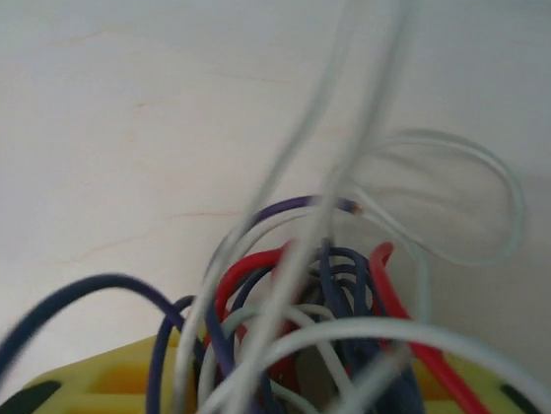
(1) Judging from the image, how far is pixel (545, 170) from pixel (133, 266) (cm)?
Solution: 11.6 cm.
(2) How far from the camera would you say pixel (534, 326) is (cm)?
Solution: 8.4 cm.
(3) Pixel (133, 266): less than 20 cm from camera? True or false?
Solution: True.
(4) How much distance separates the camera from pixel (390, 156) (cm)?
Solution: 10.3 cm.
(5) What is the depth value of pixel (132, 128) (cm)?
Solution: 13.4 cm.
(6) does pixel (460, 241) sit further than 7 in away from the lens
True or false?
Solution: False.
